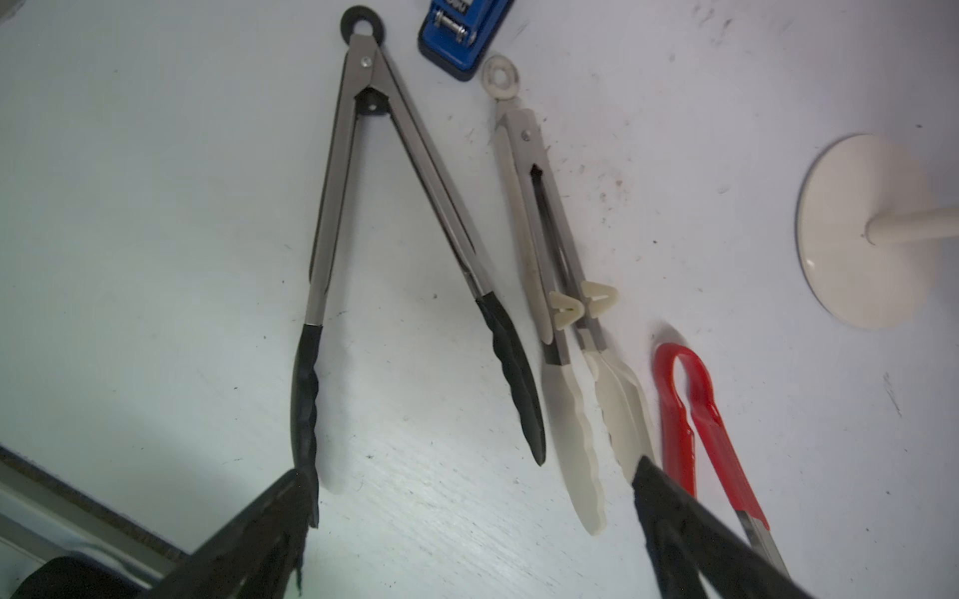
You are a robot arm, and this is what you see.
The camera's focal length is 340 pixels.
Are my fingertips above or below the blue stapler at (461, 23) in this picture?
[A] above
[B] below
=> [B]
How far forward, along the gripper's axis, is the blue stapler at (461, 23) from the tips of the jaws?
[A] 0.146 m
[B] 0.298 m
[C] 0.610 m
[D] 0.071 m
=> [A]
